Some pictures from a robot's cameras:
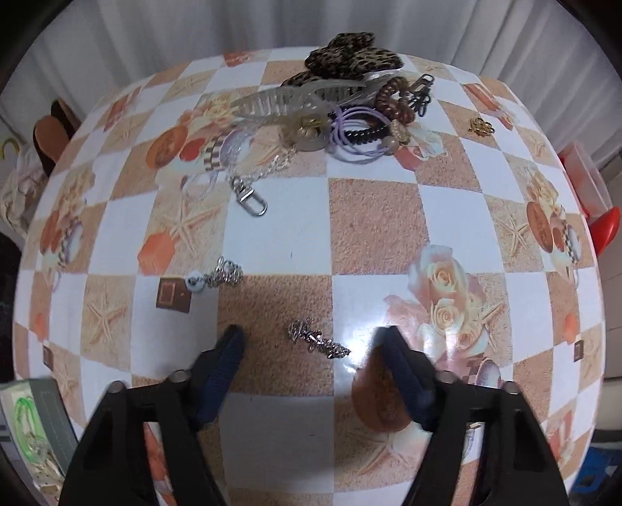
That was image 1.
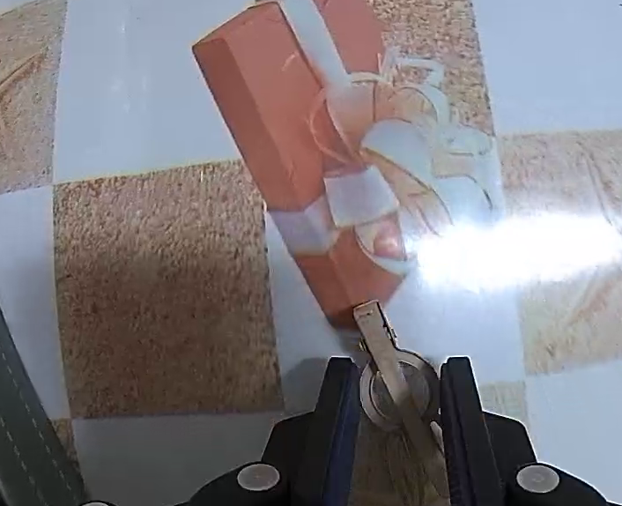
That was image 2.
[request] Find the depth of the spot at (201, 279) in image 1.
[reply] I'd estimate 0.127 m.
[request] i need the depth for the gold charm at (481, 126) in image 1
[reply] It's 0.180 m away.
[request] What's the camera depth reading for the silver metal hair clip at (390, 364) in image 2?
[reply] Roughly 0.131 m.
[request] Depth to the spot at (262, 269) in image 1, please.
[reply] About 0.131 m from the camera.
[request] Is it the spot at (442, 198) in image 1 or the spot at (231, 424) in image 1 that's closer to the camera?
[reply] The spot at (231, 424) in image 1 sits closer.
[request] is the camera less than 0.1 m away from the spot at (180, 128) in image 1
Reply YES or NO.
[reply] NO.
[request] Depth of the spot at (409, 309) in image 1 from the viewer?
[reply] That's 0.125 m.
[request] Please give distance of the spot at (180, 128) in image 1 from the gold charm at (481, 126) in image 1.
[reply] They're about 0.305 m apart.
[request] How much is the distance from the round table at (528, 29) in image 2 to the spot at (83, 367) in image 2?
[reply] I get 0.160 m.
